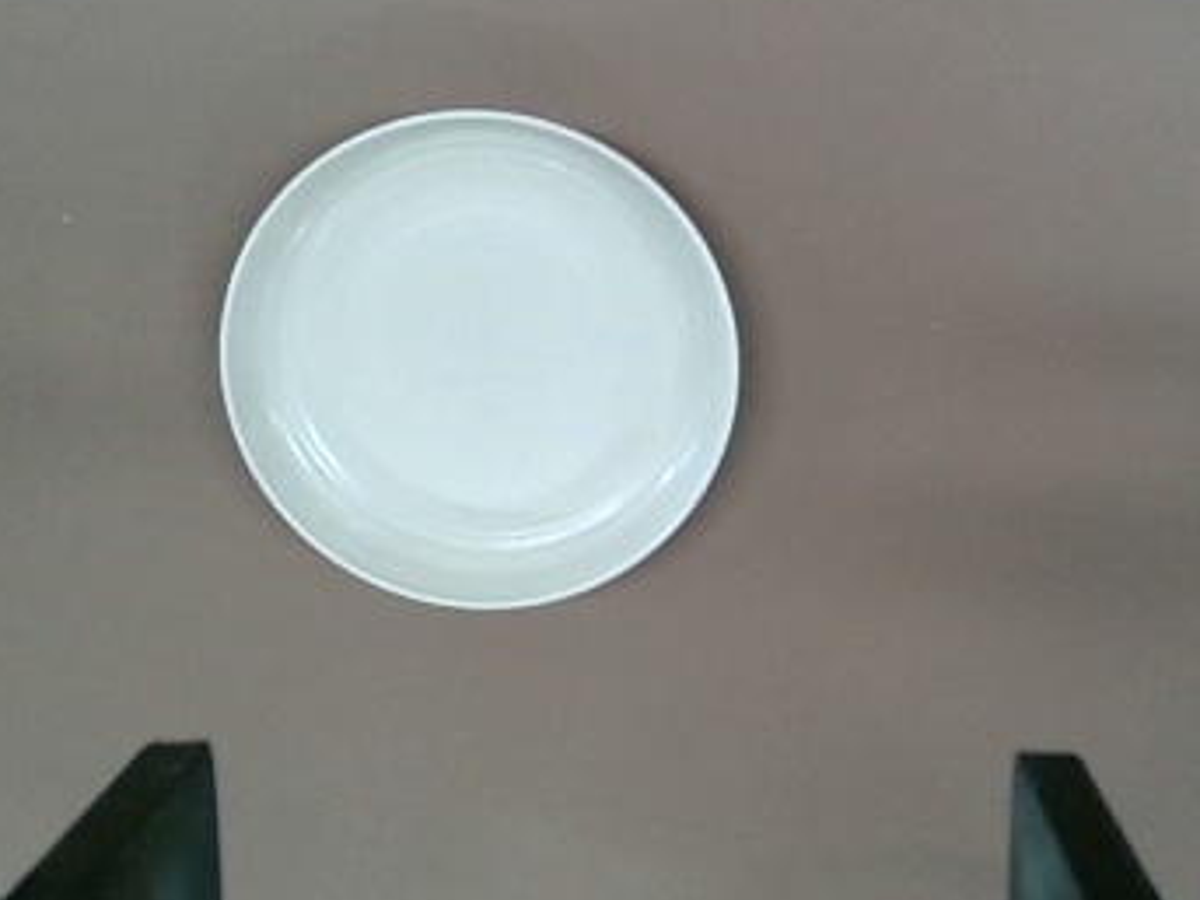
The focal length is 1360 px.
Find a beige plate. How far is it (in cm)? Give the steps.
Position in the image: (481, 362)
Edge pixels: (222, 358), (739, 358)
Apparent size = 739 − 222 = 517 px
Real size ≈ 20.0 cm
Depth = focal length × real size / apparent size = 1360 × 20.0 / 517 = 52.6 cm
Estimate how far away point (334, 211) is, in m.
0.523
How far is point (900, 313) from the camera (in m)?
0.541
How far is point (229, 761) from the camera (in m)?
0.587
